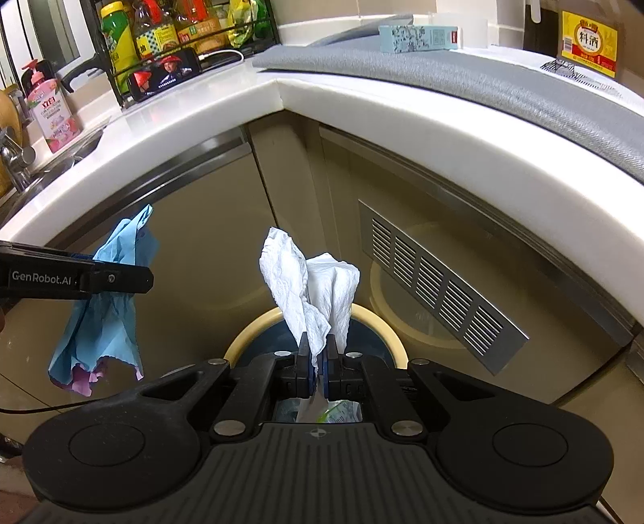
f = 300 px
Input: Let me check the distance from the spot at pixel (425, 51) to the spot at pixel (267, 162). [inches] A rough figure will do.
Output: ~11 in
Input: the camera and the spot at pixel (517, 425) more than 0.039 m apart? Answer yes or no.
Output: Yes
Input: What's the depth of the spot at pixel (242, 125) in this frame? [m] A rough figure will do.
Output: That's 0.31 m.
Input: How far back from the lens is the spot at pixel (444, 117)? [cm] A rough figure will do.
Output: 17 cm, roughly.
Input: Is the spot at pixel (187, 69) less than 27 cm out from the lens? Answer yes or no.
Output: No
